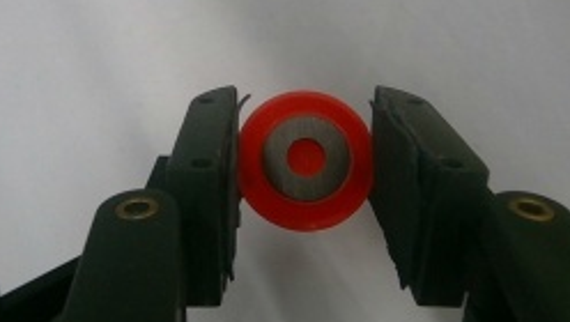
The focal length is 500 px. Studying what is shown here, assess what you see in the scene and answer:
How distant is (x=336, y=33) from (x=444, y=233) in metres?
0.097

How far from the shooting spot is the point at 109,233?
6.4 cm

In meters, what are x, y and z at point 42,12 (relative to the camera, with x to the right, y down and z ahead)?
(-0.079, -0.048, 0.155)

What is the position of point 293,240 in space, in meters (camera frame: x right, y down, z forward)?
(0.002, 0.020, 0.131)

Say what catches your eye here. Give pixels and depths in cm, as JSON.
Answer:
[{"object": "small red wheel", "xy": [306, 159], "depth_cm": 9.1}]

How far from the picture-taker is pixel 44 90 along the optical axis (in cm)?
14.4

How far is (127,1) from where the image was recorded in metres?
0.159

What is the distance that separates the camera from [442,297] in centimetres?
8.0

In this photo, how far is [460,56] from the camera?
15.6cm

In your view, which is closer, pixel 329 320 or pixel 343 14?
pixel 329 320

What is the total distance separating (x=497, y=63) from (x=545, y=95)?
0.017 meters

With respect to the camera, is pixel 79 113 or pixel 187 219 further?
pixel 79 113

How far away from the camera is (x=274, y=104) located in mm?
90

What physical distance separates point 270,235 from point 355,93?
1.96 inches

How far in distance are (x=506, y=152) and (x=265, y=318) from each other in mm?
81

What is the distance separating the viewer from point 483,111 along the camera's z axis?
14.9cm

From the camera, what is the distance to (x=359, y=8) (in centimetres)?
16.2
